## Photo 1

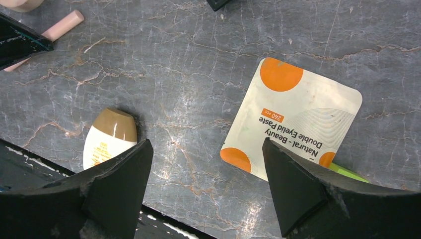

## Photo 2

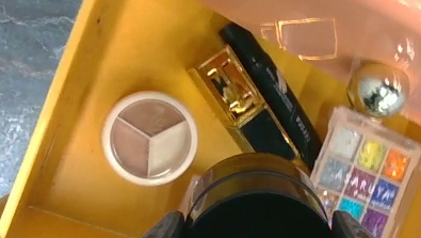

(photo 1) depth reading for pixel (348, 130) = 19.8 cm
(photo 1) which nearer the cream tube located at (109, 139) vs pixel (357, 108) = pixel (357, 108)
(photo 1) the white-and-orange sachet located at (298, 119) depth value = 20.4 cm
